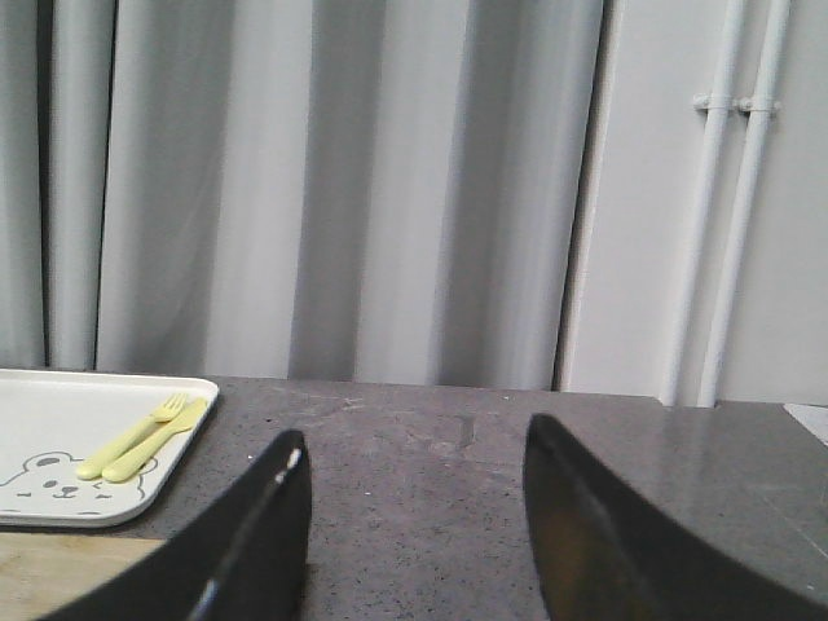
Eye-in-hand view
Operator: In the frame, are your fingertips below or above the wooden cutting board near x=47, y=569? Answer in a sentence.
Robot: The fingertips appear above the wooden cutting board near x=47, y=569 in the frame.
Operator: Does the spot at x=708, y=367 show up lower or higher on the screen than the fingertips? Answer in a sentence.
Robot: The spot at x=708, y=367 is higher in the photo.
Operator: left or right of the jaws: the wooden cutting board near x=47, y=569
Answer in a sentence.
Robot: Horizontally, the wooden cutting board near x=47, y=569 is offset from the gripper to the left.
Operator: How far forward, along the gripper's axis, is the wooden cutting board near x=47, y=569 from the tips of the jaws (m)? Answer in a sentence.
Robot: To be level with the wooden cutting board near x=47, y=569, the gripper must still advance 0.202 metres.
